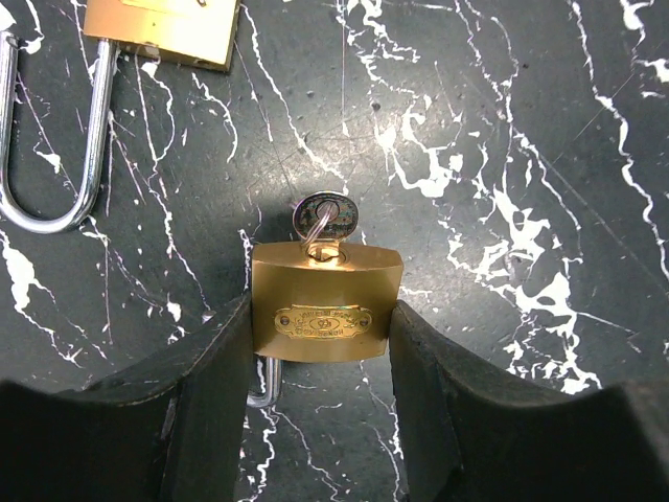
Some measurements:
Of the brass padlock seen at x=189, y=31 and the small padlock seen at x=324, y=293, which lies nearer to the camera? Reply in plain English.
Of the brass padlock seen at x=189, y=31 and the small padlock seen at x=324, y=293, the one in front from the camera's view is the small padlock.
